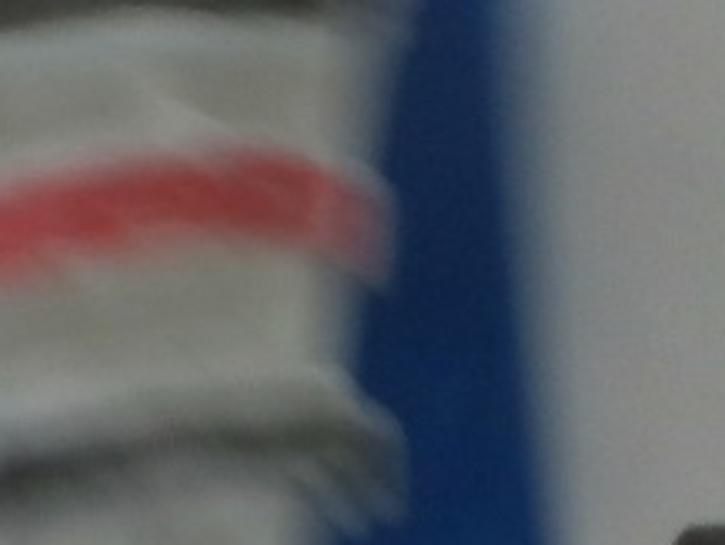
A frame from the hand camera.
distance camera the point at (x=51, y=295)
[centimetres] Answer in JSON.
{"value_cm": 18.0}
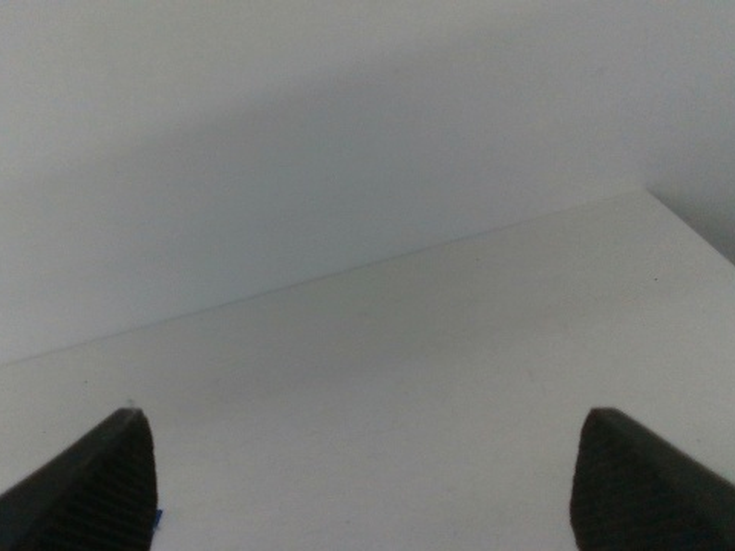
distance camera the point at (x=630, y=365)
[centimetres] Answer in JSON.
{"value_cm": 43.1}
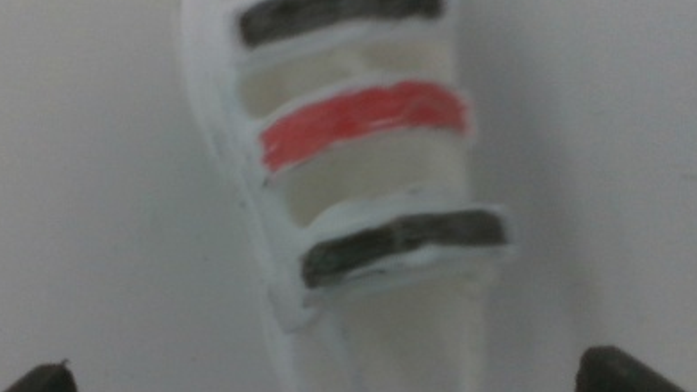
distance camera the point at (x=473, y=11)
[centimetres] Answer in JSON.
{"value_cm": 19.3}
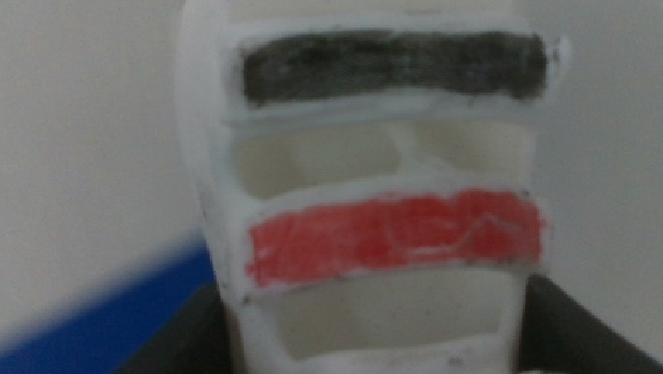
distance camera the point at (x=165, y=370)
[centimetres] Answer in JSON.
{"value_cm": 8.6}
